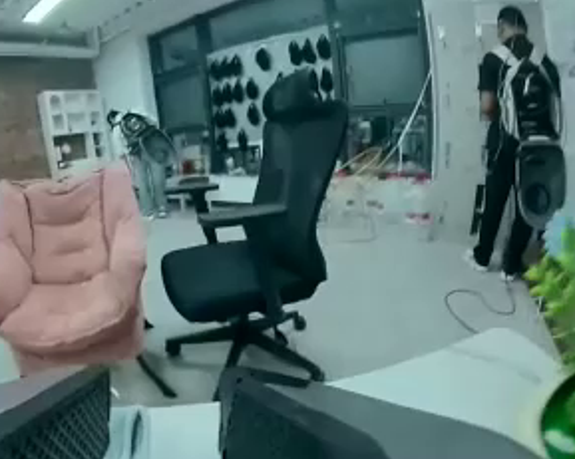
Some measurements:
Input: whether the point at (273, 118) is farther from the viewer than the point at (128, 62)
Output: no
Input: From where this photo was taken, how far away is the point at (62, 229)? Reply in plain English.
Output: Somewhere near 3 ft.
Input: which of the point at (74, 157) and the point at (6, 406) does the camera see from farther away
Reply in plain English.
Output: The point at (74, 157) is farther.
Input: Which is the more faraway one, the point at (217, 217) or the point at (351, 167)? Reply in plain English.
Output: My answer is the point at (351, 167).
